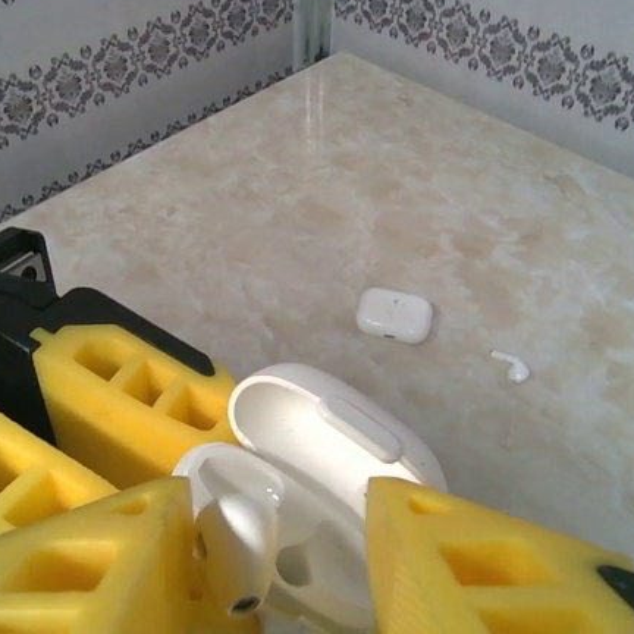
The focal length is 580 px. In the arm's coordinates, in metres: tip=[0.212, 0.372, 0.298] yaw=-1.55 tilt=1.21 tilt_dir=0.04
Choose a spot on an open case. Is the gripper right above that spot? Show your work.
Open case: at (311, 495)
Spot straight below the gripper: (279, 509)
Error right in the image ≈ 0.006 m
Error up in the image ≈ 0.006 m
Image right, in the arm's axes = (cos(yaw), sin(yaw)) = (cos(-1.55), sin(-1.55)) = (0.021, -1.000)
Image up, in the arm's axes = (-sin(yaw), cos(yaw)) = (1.000, 0.021)
Move = error right × image right + error up × image up = 0.006 × (0.021, -1.000) + 0.006 × (1.000, 0.021) = (0.006, -0.006) m
New position = tip + move = (0.212, 0.372) + (0.006, -0.006) = (0.218, 0.366) m
Length of the move = √(0.006² + (-0.006)²) = 0.008 m
Lined up (within 0.02 m)? 0.008 < 0.02, so yes
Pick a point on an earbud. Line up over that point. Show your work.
Earbud: at (235, 549)
Spot straight below the gripper: (279, 509)
Error right in the image ≈ -0.006 m
Error up in the image ≈ -0.007 m
Image right, in the arm's axes = (cos(yaw), sin(yaw)) = (cos(-1.55), sin(-1.55)) = (0.021, -1.000)
Image up, in the arm's axes = (-sin(yaw), cos(yaw)) = (1.000, 0.021)
Move = error right × image right + error up × image up = -0.006 × (0.021, -1.000) + (-0.007) × (1.000, 0.021) = (-0.007, 0.006) m
New position = tip + move = (0.212, 0.372) + (-0.007, 0.006) = (0.205, 0.378) m
Length of the move = √((-0.007)² + 0.006²) = 0.009 m
Already lined up (within 0.02 m)? 0.009 < 0.02, so yes
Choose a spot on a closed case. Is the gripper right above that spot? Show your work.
Closed case: at (394, 314)
Spot straight below the gripper: (279, 509)
Error right in the image ≈ 0.083 m
Error up in the image ≈ 0.262 m
Image right, in the arm's axes = (cos(yaw), sin(yaw)) = (cos(-1.55), sin(-1.55)) = (0.021, -1.000)
Image up, in the arm's axes = (-sin(yaw), cos(yaw)) = (1.000, 0.021)
Move = error right × image right + error up × image up = 0.083 × (0.021, -1.000) + 0.262 × (1.000, 0.021) = (0.264, -0.077) m
New position = tip + move = (0.212, 0.372) + (0.264, -0.077) = (0.476, 0.295) m
Length of the move = √(0.264² + (-0.077)²) = 0.275 m
Lined up (within 0.02 m)? 0.275 ≥ 0.02, so no
